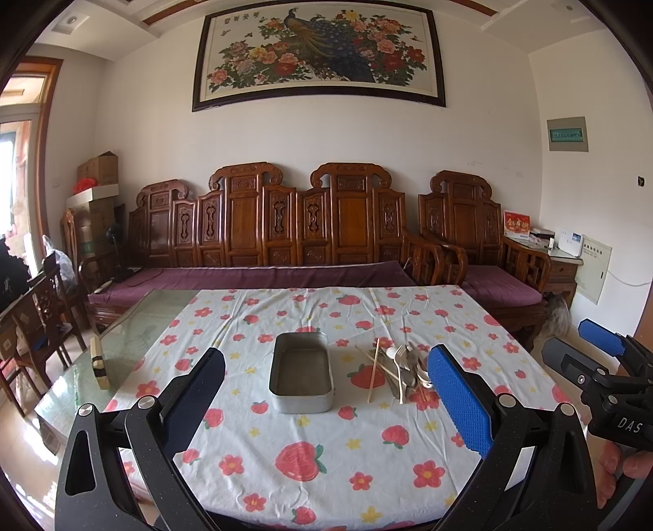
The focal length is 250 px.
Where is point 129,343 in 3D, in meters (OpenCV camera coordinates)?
(-0.613, 0.205, 0.588)

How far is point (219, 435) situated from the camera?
365 mm

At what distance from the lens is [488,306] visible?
1.05 m

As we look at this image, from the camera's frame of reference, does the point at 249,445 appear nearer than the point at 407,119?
Yes

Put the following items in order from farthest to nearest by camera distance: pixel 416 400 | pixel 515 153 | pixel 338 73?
1. pixel 515 153
2. pixel 338 73
3. pixel 416 400

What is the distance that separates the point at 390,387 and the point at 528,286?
1.36m

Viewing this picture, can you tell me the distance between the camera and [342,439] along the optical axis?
1.230 ft

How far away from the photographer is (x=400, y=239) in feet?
5.15

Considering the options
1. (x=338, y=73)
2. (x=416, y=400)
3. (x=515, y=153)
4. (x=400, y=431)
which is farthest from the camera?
(x=515, y=153)

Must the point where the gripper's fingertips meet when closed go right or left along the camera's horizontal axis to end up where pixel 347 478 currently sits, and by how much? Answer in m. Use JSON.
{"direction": "right", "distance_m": 0.033}

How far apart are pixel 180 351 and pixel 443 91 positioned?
2105 millimetres

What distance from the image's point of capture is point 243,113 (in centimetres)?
138.7

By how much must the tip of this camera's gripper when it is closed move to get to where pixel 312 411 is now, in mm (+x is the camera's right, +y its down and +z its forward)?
(-25, 216, 297)

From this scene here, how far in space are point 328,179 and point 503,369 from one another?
1425 mm

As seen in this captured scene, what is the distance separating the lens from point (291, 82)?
1300 millimetres

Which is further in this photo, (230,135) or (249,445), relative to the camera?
(230,135)

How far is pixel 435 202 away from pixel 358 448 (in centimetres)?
158.9

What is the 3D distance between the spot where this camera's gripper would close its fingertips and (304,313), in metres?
0.68

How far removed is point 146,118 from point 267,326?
6.610 feet

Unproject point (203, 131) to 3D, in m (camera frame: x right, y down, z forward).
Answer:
(-0.882, -1.051, 1.416)

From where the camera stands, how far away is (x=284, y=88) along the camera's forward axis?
1.32 metres

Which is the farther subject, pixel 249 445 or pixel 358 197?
pixel 358 197

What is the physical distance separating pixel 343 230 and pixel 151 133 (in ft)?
5.67

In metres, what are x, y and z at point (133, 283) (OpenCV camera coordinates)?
(-1.259, 0.036, 1.289)

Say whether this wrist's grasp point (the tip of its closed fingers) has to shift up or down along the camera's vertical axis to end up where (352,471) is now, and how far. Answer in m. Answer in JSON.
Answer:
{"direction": "down", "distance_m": 0.273}

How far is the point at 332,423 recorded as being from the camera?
1.350ft

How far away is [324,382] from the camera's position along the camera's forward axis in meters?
0.52
